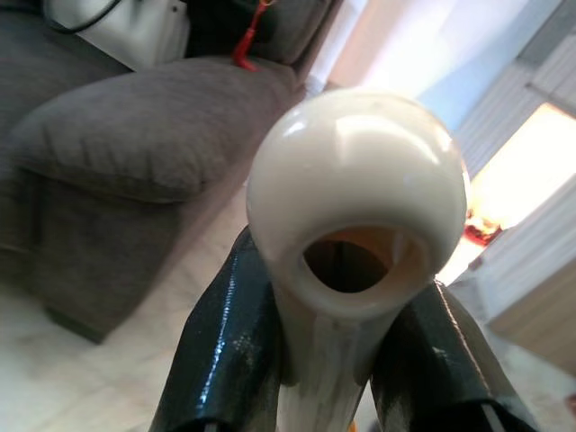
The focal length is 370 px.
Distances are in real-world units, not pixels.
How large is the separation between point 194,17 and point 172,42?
75mm

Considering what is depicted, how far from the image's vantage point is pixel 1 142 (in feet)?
1.69

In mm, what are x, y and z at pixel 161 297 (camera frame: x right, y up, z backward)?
(-333, -210, -931)

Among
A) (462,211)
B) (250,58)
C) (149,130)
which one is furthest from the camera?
(250,58)

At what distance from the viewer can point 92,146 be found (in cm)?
44.2

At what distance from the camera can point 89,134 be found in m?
0.44

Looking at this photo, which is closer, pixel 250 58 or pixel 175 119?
pixel 175 119

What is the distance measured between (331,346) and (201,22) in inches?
35.11

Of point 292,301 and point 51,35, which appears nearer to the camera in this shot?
point 292,301

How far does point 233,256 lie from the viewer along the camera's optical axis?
0.252 feet

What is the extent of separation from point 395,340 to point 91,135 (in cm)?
47.5

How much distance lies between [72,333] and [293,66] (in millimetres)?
871

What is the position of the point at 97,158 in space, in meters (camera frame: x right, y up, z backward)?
(-0.236, 0.068, -0.443)

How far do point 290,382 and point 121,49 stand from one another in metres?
0.89

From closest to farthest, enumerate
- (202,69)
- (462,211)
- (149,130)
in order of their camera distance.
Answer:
(462,211), (149,130), (202,69)

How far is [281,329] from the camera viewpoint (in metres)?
0.06

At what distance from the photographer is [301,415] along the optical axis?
8.5cm

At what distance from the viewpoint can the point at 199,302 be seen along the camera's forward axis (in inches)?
2.86

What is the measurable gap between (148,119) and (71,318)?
1.762 feet

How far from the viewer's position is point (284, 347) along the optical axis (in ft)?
0.22

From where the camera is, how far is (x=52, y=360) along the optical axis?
2.530ft

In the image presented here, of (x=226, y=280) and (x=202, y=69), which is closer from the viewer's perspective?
(x=226, y=280)

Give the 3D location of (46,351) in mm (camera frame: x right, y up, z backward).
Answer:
(-524, -291, -778)
